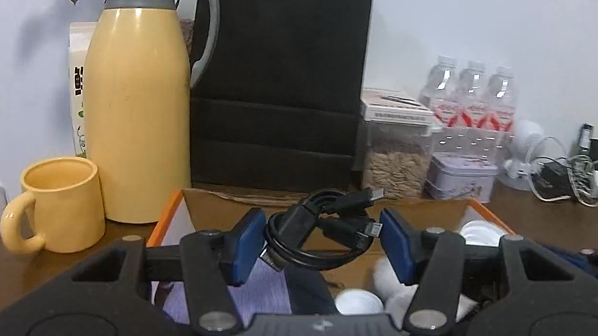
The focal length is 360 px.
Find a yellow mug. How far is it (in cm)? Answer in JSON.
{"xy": [59, 205], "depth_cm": 28.3}
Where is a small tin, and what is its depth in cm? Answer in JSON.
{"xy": [461, 184], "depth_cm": 54.2}
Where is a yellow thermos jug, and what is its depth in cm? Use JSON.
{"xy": [138, 114], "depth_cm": 35.8}
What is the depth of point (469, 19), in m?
0.615
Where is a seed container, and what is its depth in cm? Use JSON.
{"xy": [396, 143], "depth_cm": 52.6}
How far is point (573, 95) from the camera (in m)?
0.670
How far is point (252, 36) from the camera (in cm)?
49.6
